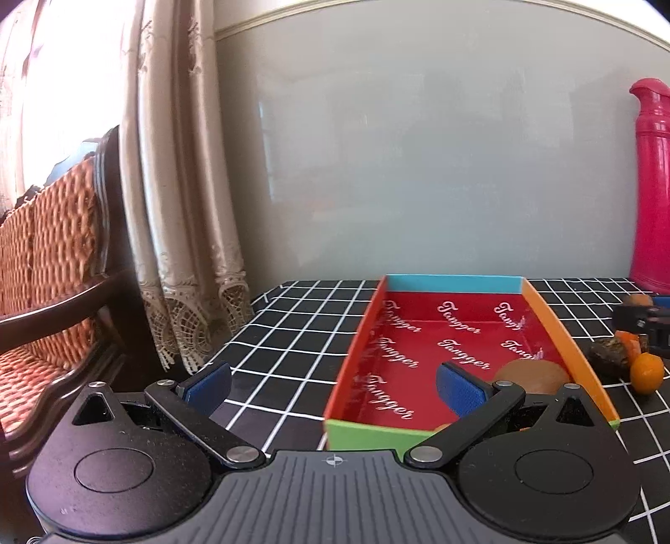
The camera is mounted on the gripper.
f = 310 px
Say whether point column 507, row 124 sits closer to the lens than point column 75, row 257 does. Reply YES or NO.
YES
Which is more close to camera, point column 329, row 323 or point column 128, row 303?
Looks like point column 329, row 323.
Quick one: depth of point column 218, row 280? Report lengths in cm.
The camera is 56.7 cm from point column 218, row 280.
What's the length of the vector from point column 75, row 257 to point column 218, row 280? Report lengths in cm.
It comes to 37.9 cm.
Need depth of point column 201, row 256 from the camera. Report lengths in cm.
Somewhere near 55.1 cm.
is point column 269, row 363 further away than 46 cm from cam
Reply YES or NO.
NO
